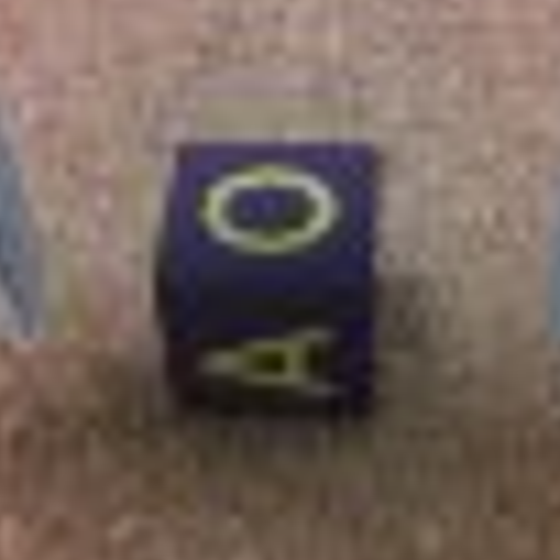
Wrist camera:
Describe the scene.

A dark purple cube with yellow letters sits on a speckled tan surface, showing an O and a sideways A. Pale grey-blue pieces, likely gripper tips, show at the left and right edges. The image is blurry.

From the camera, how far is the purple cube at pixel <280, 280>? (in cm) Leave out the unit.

16.0

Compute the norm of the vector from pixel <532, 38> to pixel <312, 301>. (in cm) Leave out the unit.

12.2

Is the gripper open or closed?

Open

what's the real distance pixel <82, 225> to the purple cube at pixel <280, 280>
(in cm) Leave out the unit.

7.3

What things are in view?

A lettered cube, a speckled surface, and pale gripper tips at the edges

